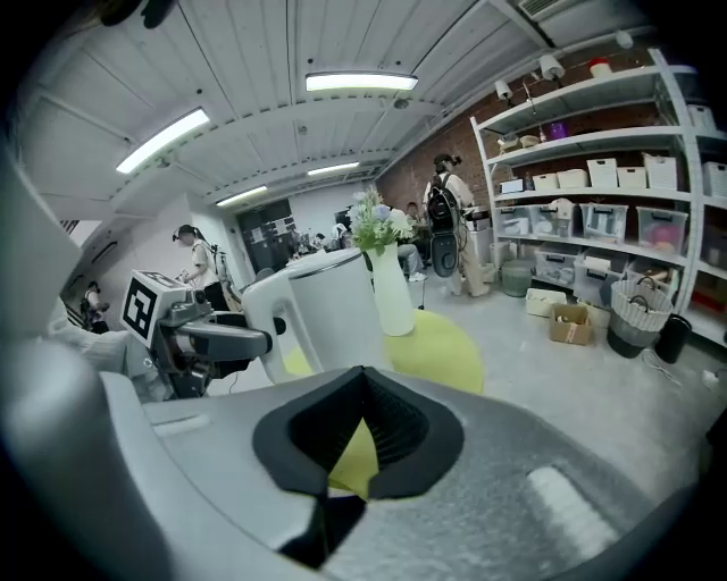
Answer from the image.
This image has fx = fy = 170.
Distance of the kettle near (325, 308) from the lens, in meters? Around 0.203 m.
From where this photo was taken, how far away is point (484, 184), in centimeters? Around 201.9 cm.
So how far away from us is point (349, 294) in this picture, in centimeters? Around 21.3 cm.
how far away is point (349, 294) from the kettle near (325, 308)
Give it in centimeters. Around 3.4 cm.
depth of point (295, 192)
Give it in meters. Around 4.285 m.
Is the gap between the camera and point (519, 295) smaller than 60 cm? No.
